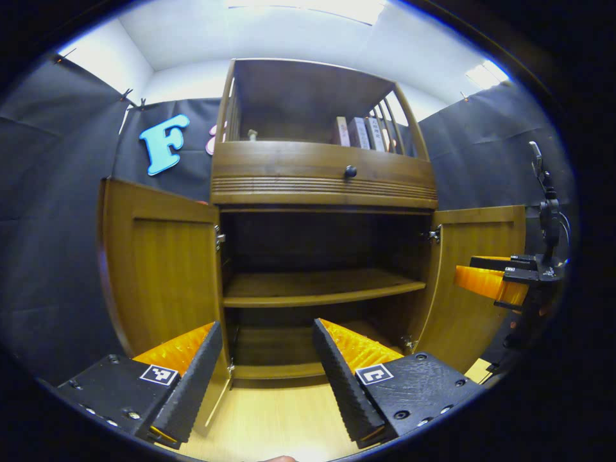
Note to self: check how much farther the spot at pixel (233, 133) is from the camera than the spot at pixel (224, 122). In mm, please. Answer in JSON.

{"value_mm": 169}

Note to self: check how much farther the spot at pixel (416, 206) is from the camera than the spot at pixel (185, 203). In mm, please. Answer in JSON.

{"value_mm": 212}

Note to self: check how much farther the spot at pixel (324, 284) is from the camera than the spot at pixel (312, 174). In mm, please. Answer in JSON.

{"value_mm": 132}

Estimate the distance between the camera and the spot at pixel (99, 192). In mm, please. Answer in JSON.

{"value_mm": 84}

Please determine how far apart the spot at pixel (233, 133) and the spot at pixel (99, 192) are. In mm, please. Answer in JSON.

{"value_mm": 577}

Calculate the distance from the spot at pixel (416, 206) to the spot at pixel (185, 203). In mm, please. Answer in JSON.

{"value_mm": 462}

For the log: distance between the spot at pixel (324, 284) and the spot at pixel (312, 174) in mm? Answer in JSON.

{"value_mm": 312}

